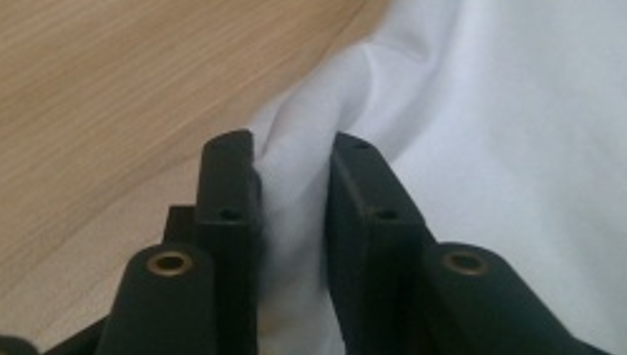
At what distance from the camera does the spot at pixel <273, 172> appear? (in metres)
0.095
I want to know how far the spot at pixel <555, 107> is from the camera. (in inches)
5.9
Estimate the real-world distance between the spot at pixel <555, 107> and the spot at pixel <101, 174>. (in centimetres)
11.6
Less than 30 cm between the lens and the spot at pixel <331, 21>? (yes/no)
yes
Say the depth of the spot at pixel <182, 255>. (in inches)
2.8
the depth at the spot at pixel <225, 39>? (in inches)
6.2
